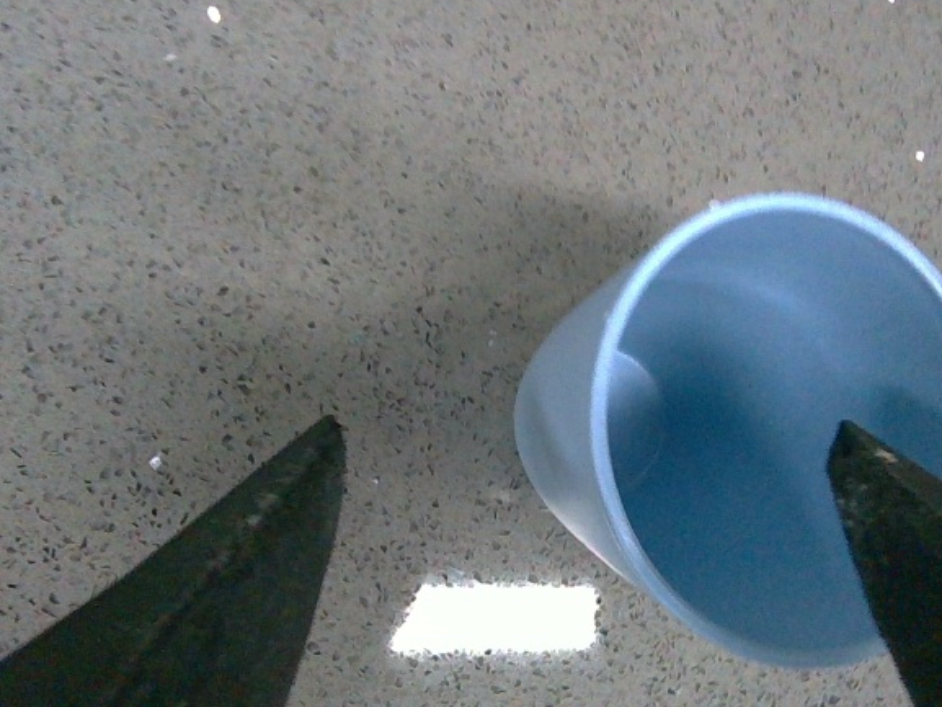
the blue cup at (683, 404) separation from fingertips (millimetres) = 102
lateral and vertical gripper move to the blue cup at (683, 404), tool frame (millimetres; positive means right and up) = (39, -52)
